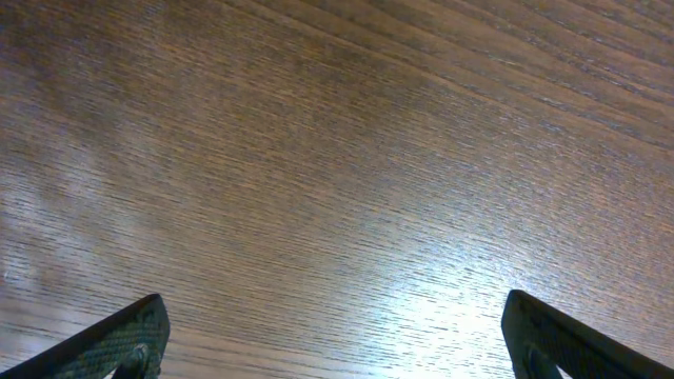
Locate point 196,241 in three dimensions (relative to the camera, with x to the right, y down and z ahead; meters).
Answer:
(-0.060, 0.022, 0.144)

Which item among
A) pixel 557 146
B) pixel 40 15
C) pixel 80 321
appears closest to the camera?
pixel 40 15

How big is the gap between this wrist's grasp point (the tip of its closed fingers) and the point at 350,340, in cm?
8.0

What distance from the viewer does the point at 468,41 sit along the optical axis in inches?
4.74

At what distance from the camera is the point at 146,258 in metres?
0.146

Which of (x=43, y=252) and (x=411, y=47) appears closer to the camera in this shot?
(x=411, y=47)

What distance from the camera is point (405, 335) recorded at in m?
0.165

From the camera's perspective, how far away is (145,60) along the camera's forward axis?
0.390ft

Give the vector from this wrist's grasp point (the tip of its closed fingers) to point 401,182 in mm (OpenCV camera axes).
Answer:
(26, -37, 42)

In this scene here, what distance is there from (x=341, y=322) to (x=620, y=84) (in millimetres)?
150

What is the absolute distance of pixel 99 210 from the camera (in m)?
0.137

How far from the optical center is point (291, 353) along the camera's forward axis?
16.6cm

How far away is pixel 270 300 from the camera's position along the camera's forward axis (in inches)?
6.10

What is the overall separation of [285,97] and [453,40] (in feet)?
0.206

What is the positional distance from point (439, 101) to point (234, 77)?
7.6 centimetres

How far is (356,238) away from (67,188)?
0.384ft

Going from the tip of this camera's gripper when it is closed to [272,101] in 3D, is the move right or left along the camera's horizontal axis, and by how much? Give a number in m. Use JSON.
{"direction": "left", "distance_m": 0.023}

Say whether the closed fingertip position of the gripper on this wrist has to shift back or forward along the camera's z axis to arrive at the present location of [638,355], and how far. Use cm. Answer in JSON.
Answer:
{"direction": "back", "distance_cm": 3.4}

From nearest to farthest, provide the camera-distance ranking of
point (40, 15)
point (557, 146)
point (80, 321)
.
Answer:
point (40, 15)
point (557, 146)
point (80, 321)

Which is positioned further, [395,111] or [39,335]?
[39,335]

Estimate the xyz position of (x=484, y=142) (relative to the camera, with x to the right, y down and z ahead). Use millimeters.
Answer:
(57, -19, 133)

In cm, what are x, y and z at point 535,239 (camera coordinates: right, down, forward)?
(8.7, 2.2, 14.9)

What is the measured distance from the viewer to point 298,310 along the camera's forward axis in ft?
0.516

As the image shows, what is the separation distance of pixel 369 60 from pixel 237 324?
12.9cm

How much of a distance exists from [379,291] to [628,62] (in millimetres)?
132

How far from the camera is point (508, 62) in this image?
123 millimetres

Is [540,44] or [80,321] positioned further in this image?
[80,321]
